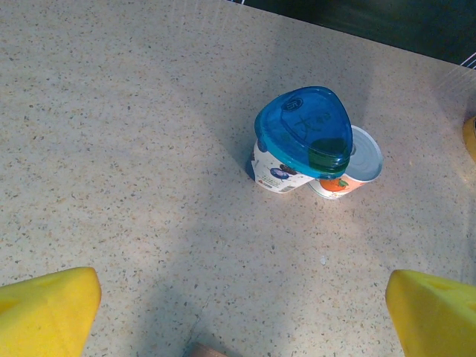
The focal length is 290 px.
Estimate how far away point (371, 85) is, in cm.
50.0
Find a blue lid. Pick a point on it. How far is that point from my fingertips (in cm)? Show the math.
Where the fingertips would meet: at (241, 284), depth ≈ 9.3 cm
Blue lid: at (305, 129), depth ≈ 26.6 cm
Ahead = object depth - fingertip depth = 26.6 - 9.3 = 17.3 cm
Right of the fingertips ≈ 6.1 cm
Down from the fingertips ≈ -7.9 cm
Straight-line distance = sqrt(ahead^2 + right^2 + down^2) = sqrt(17.3^2 + 6.1^2 + (-7.9)^2) = 20.0 cm
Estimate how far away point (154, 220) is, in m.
0.298
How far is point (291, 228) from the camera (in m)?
0.341
